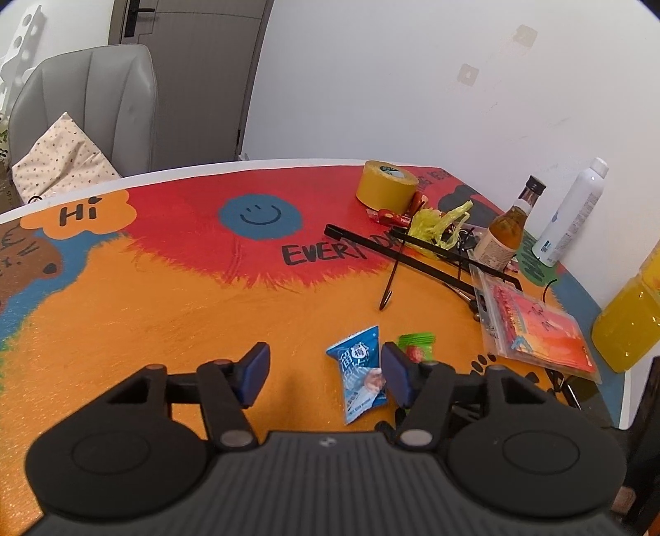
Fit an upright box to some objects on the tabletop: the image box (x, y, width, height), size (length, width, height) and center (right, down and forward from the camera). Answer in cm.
blue candy wrapper: [327, 326, 60, 98], [5.4, 2.9, 3.5], [2.0, 7.5, 20.1] cm

